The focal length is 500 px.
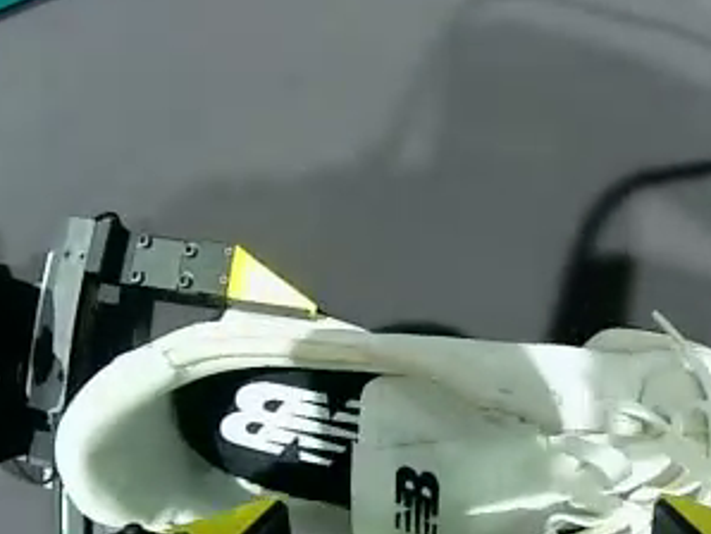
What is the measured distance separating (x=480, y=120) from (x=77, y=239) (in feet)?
0.610

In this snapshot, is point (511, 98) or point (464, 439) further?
point (511, 98)

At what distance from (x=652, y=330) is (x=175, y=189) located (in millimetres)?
243

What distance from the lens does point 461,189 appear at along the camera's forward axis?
227 mm

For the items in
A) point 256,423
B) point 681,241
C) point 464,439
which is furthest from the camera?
point 681,241

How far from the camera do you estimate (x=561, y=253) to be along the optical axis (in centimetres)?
21.8

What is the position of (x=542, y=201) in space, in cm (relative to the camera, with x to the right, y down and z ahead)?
(8.6, -3.2, 22.3)

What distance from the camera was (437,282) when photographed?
0.729ft

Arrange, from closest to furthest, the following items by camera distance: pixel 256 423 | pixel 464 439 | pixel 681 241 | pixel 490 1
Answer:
pixel 464 439 < pixel 256 423 < pixel 681 241 < pixel 490 1

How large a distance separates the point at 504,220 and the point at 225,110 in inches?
5.89

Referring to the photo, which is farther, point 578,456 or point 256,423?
point 256,423

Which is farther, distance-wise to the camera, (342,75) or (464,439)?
(342,75)

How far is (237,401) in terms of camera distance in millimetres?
179

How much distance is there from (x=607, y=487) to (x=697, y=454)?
0.123 feet

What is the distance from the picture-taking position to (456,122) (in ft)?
0.763

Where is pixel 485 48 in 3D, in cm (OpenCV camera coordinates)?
(6.1, -11.4, 23.8)

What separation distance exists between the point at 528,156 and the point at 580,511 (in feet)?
0.536

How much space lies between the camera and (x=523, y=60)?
0.770ft

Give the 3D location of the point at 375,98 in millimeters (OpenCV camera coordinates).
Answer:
(7, -82, 239)

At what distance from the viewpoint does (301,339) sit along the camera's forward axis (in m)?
0.134

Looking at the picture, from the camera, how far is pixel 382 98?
23.8 cm

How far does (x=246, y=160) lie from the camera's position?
0.789 ft
